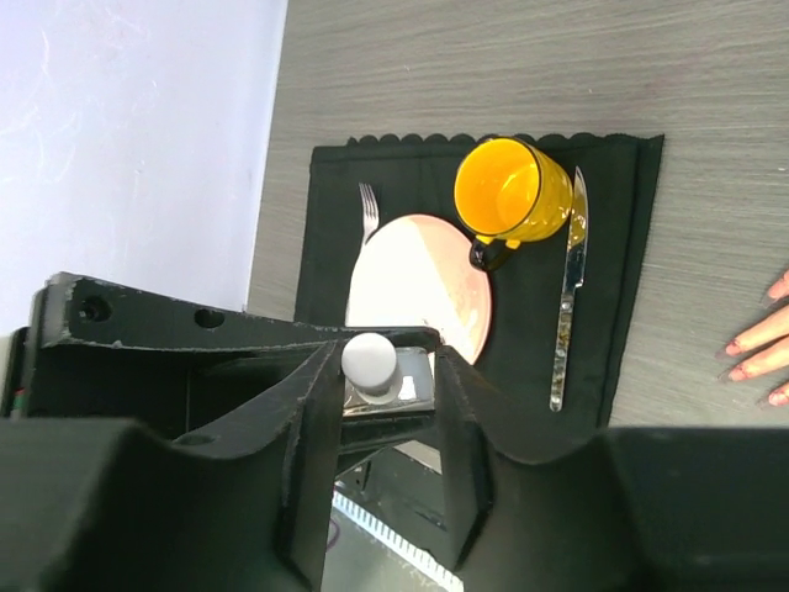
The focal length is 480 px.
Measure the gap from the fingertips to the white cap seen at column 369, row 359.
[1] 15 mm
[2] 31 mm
1
